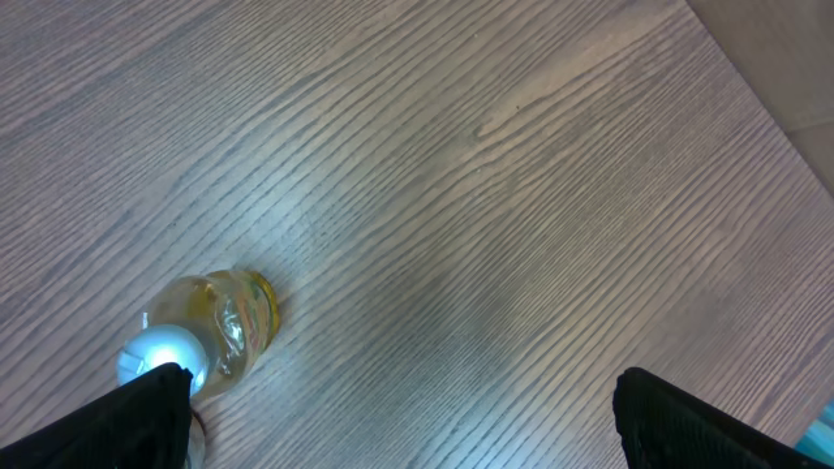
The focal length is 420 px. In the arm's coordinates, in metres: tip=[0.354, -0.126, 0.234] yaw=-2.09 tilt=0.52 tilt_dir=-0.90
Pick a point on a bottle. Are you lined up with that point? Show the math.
Bottle: pixel (210, 318)
Where the gripper would land: (350, 293)
Gap right in the picture ≈ -0.069 m
Gap up in the picture ≈ 0.001 m
Picture right, in the arm's axes = (cos(yaw), sin(yaw)) = (cos(-2.09), sin(-2.09)) = (-0.496, -0.868)
Picture up, in the arm's axes = (-sin(yaw), cos(yaw)) = (0.868, -0.496)
Move = gap right × picture right + gap up × picture up = -0.069 × (-0.496, -0.868) + 0.001 × (0.868, -0.496) = (0.035, 0.059) m
New position = tip + move = (0.354, -0.126) + (0.035, 0.059) = (0.389, -0.067) m
Length of the move = √(0.035² + 0.059²) = 0.069 m
Lined up (within 0.02 m)? 0.069 ≥ 0.02, so no
